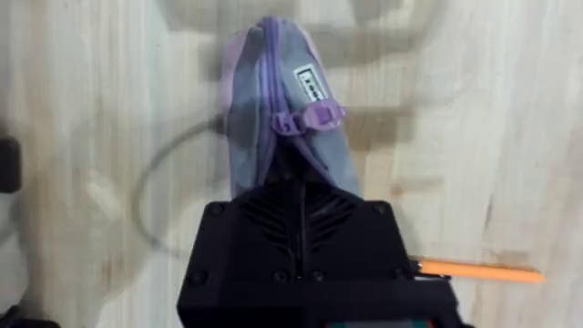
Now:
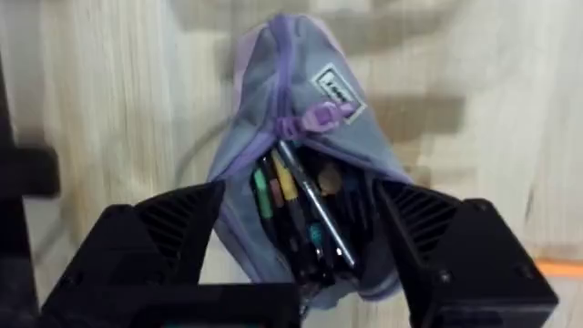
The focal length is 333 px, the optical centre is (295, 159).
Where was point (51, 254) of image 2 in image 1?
[3, 256]
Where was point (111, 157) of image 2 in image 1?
[81, 153]
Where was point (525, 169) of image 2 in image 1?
[485, 180]
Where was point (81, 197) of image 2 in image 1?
[44, 194]
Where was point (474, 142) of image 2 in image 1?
[441, 154]
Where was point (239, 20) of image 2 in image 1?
[225, 24]
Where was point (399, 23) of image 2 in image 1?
[377, 39]
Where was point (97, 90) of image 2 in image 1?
[72, 83]
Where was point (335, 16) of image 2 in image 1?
[315, 29]
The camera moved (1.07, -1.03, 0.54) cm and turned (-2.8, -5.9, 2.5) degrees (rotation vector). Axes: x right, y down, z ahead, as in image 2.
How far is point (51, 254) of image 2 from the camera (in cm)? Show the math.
Same point in image 1: (3, 256)
Lens distortion: small
Corrected for the turn = (3, 256) rotated by (2.8, 5.9, -2.5) degrees = (66, 243)
Parallax in x = 66 - 51 = 15 px
Pixels from centre = 66 - 295 = -229 px
Depth = (focal length · move right - pixels from centre · move ahead) / parallax = (333 · 1.07 - (-229) · 0.54) / 15 = (356.31 - (-123.66)) / 15 = 479.97 / 15 = 32.0 cm
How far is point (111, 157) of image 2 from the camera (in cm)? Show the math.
Same point in image 1: (81, 153)
Lens distortion: small
Corrected for the turn = (81, 153) rotated by (2.8, 5.9, -2.5) degrees = (126, 146)
Parallax in x = 126 - 111 = 15 px
Pixels from centre = 126 - 295 = -169 px
Depth = (focal length · move right - pixels from centre · move ahead) / parallax = (333 · 1.07 - (-169) · 0.54) / 15 = (356.31 - (-91.26)) / 15 = 447.57 / 15 = 29.8 cm
